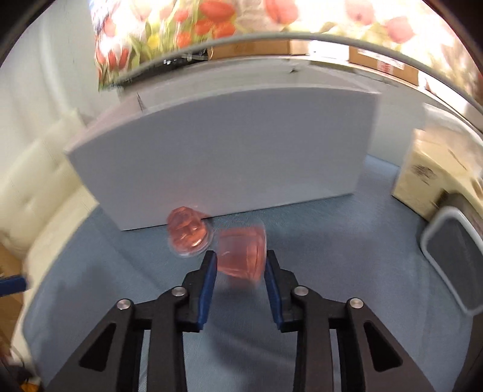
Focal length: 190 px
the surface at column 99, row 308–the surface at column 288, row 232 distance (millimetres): 201
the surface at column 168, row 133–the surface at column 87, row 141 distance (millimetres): 59
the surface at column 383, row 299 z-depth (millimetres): 104
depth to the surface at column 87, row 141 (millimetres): 87
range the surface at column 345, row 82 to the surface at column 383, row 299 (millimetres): 199
